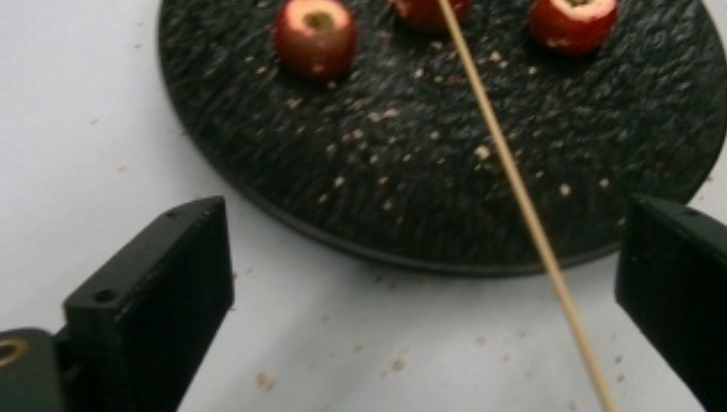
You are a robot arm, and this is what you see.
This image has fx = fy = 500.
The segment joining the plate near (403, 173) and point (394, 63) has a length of 2.0 in.
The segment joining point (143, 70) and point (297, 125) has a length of 2.8 in.
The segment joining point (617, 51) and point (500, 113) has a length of 2.3 in.
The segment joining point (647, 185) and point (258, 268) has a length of 5.0 in.
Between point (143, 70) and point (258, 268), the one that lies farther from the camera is point (143, 70).
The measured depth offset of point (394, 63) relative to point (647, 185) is 1.2 in.
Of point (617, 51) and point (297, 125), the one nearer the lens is point (297, 125).
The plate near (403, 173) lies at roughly 6.4 in from the camera.
